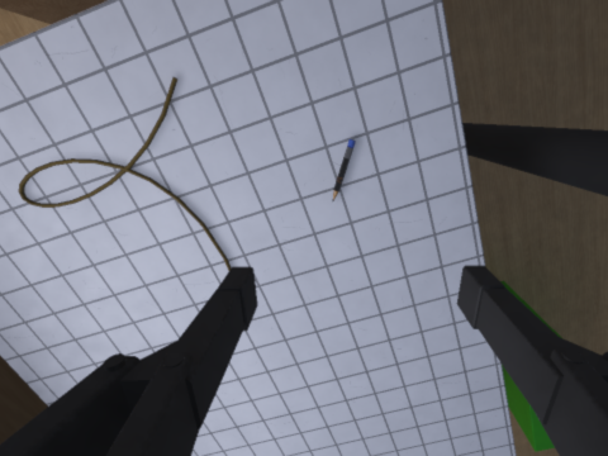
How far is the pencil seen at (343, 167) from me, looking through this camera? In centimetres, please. It's 37.7 centimetres away.
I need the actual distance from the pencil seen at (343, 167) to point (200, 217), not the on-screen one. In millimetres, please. They're about 211 millimetres apart.
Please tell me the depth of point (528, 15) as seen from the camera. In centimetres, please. Around 99.7 centimetres.
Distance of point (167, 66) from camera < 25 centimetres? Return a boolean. false
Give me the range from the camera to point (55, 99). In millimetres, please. 396 millimetres, roughly.
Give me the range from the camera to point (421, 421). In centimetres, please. 53.6 centimetres, roughly.
